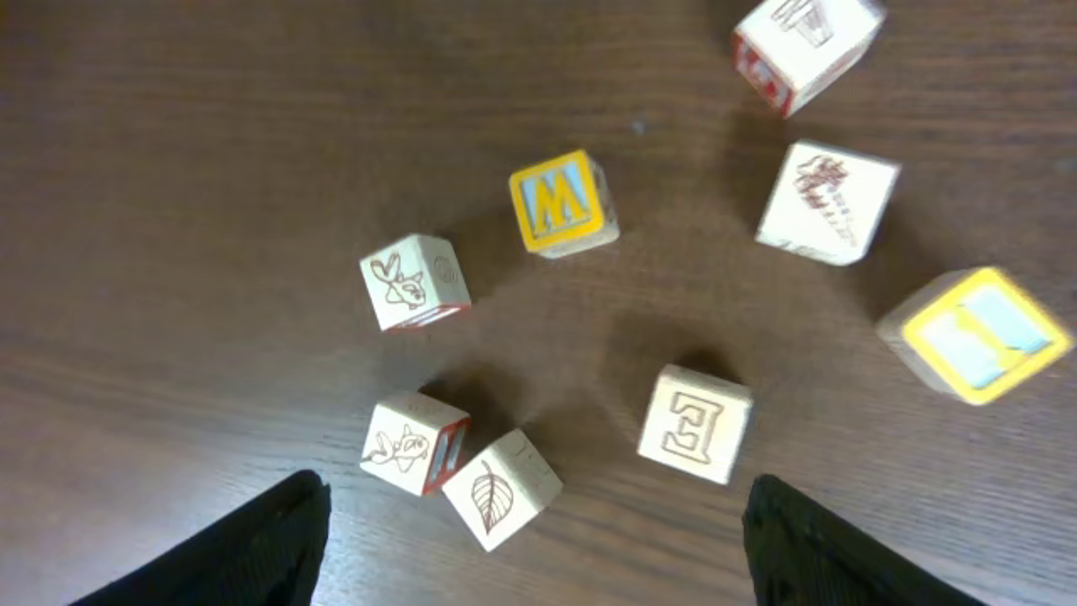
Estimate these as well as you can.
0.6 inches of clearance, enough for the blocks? no
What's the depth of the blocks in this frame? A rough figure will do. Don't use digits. seven inches
